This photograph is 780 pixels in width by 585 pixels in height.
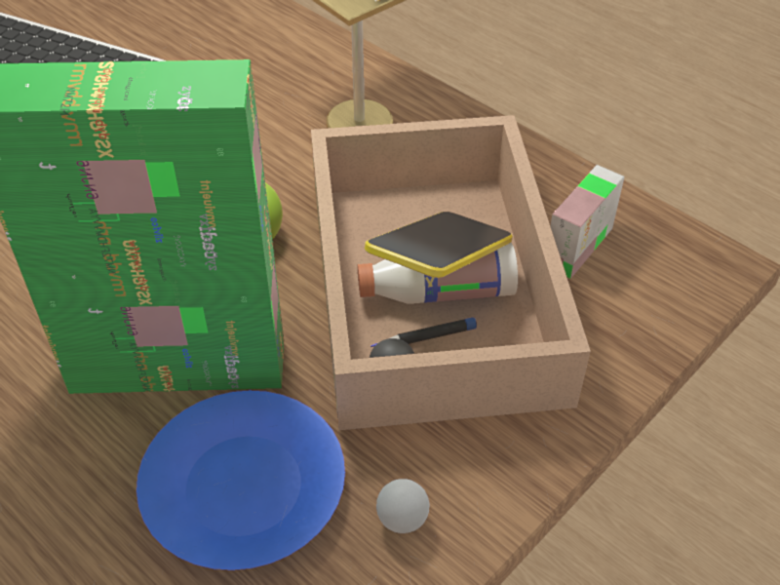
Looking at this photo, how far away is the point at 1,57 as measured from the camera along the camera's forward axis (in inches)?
44.89

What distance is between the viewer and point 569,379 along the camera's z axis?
800 millimetres

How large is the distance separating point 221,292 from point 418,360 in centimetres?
16.0

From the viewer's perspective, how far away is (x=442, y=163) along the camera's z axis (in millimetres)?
994

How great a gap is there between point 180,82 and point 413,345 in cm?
33.2

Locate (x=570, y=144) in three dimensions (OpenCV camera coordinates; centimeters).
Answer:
(45.5, -37.2, 249.7)

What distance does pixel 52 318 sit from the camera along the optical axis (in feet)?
2.515

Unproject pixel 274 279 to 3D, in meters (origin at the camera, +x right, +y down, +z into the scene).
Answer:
(-0.093, -0.011, 0.799)

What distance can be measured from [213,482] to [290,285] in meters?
0.219

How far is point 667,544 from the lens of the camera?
1.752m

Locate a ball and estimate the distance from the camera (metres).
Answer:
(403, 506), 0.725 metres

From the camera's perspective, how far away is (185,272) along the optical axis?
2.408 feet

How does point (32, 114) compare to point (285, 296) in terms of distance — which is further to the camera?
point (285, 296)

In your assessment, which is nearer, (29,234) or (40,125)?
(40,125)

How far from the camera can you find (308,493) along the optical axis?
2.511 feet

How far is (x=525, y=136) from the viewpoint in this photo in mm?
1072

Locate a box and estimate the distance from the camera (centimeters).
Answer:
(586, 217), 88.7 centimeters

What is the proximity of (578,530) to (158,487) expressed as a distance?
3.820ft
